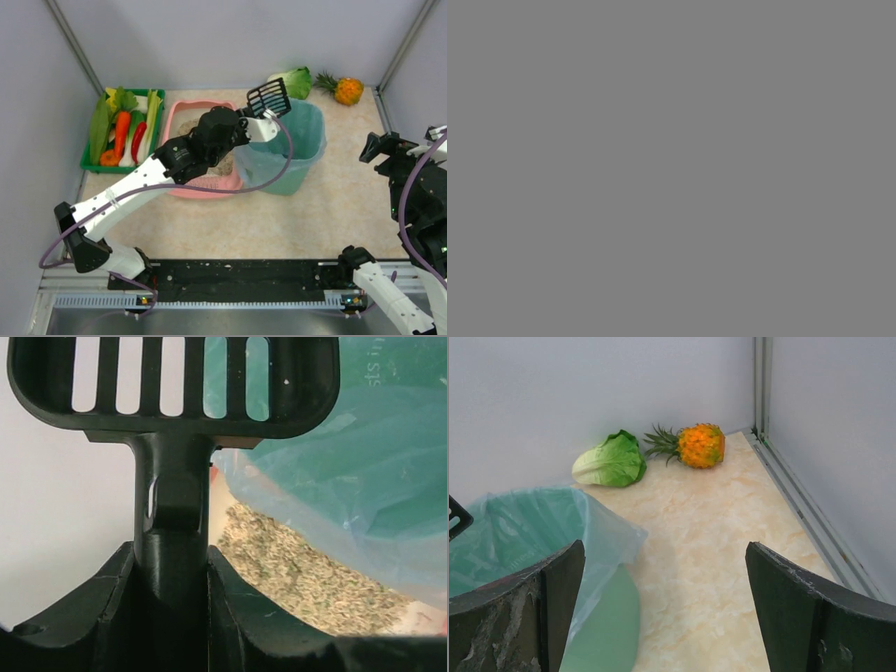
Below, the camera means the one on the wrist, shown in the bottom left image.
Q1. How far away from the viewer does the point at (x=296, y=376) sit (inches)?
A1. The camera is 5.7 in from the point at (x=296, y=376).

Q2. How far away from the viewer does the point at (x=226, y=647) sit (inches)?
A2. The camera is 3.2 in from the point at (x=226, y=647).

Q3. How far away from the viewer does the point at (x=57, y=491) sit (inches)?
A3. The camera is 23.5 in from the point at (x=57, y=491).

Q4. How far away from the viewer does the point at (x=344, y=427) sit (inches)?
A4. The camera is 10.0 in from the point at (x=344, y=427).

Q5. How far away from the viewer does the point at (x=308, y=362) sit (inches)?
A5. The camera is 5.5 in from the point at (x=308, y=362).

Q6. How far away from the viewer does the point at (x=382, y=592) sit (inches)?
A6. The camera is 16.9 in from the point at (x=382, y=592).

